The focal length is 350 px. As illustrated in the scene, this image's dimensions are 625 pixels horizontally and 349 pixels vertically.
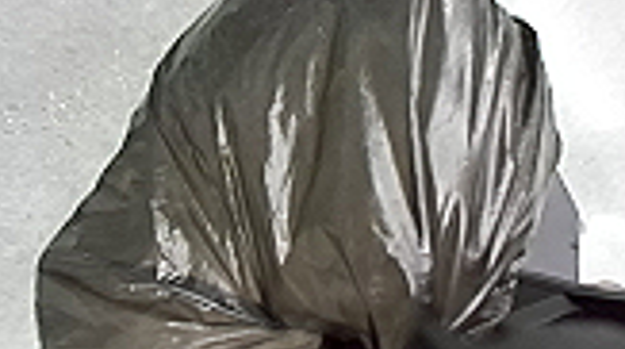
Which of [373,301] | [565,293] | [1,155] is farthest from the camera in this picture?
[1,155]

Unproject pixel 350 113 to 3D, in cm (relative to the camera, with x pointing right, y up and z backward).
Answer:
(1.4, 2.3, -13.0)

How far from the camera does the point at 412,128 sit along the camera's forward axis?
127 millimetres

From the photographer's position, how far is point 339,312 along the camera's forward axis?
0.13 m

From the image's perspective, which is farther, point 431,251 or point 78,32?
point 78,32

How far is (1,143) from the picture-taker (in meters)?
0.55

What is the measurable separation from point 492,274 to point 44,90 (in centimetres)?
70.3

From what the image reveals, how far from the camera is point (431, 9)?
13.3 cm

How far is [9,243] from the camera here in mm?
545

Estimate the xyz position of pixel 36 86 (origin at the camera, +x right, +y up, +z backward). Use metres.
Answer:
(-0.456, 0.146, -0.571)

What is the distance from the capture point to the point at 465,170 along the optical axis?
13.2 centimetres

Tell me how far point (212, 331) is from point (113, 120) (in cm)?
60.0

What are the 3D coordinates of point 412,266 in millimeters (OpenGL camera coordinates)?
(35, -32, -123)

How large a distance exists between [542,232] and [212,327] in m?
0.56

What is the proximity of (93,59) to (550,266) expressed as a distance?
2.727ft

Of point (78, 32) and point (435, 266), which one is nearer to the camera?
point (435, 266)

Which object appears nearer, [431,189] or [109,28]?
[431,189]

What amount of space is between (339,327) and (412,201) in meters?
0.05

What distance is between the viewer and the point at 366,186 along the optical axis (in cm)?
12.4

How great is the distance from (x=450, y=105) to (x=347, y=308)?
0.09 metres

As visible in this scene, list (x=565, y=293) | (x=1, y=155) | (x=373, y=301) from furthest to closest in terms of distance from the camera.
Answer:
1. (x=1, y=155)
2. (x=565, y=293)
3. (x=373, y=301)

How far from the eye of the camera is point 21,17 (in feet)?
1.86

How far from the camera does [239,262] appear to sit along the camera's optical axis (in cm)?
13.2
